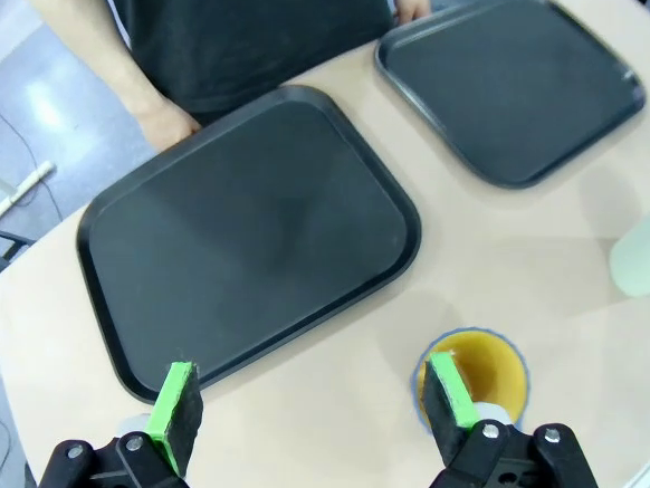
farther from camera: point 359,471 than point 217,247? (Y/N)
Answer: N
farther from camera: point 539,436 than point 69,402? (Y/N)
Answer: N
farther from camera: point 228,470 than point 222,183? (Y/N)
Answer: N
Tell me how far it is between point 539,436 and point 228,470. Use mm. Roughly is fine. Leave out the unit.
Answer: 326
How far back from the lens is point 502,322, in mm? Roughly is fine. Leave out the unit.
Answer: 352
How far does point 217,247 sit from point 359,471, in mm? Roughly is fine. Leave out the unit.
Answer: 259
